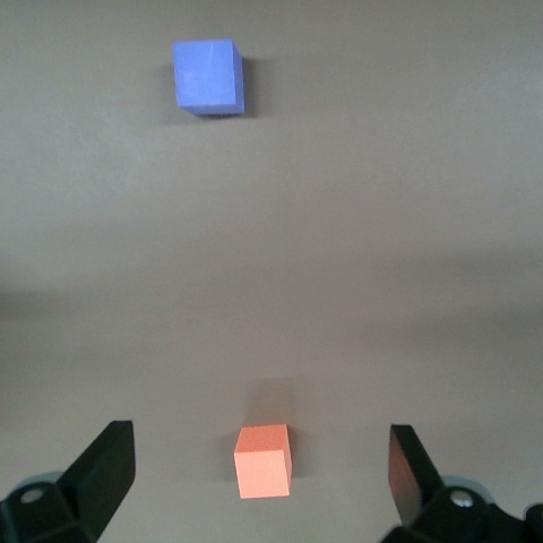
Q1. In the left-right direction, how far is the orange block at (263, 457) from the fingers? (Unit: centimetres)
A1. Left 2.4 cm.

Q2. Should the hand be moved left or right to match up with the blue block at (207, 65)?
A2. Left.

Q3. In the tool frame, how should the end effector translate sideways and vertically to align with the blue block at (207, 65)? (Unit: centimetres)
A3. Left 7.2 cm, up 23.2 cm.

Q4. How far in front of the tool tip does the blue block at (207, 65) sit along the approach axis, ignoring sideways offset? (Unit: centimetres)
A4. 29.2 cm.

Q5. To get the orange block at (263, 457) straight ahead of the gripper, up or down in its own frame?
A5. Down.

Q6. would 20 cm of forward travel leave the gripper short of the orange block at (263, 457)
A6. Yes.

